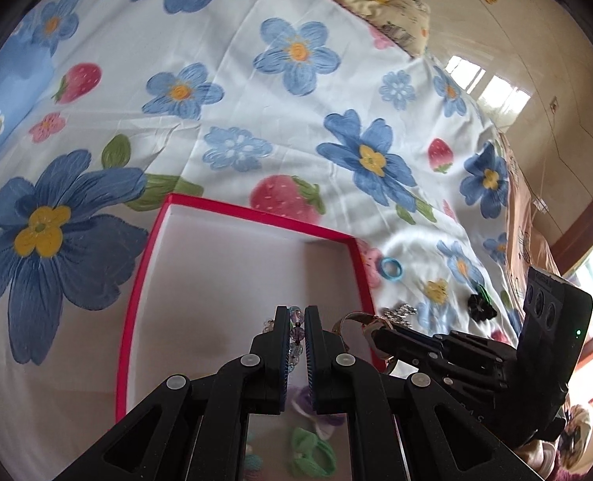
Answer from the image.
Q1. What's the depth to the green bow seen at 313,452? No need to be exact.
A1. It's 14 cm away.

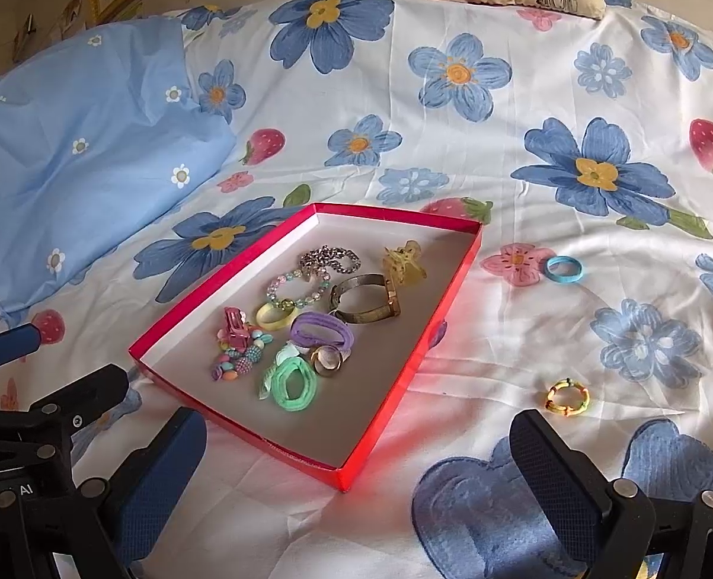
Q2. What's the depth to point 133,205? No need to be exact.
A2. It's 61 cm away.

